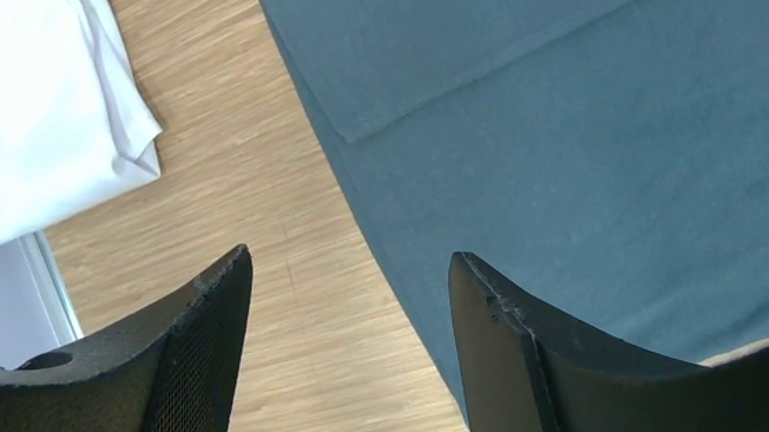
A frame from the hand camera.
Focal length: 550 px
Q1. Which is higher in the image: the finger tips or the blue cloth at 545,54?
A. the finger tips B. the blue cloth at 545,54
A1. B.

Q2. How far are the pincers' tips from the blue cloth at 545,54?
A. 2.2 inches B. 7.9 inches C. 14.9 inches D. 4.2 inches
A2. B.

